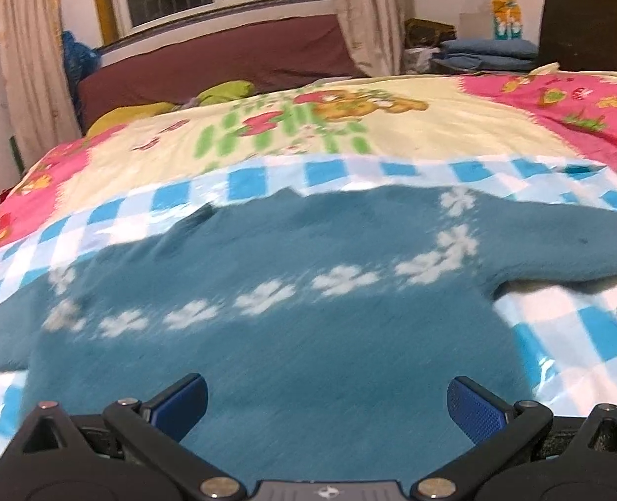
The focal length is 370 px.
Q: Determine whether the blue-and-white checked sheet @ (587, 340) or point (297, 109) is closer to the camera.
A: the blue-and-white checked sheet @ (587, 340)
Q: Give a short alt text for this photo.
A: Robot gripper above a sweater on a bed
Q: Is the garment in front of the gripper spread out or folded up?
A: Spread out
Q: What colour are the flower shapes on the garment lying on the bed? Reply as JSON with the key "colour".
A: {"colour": "white"}
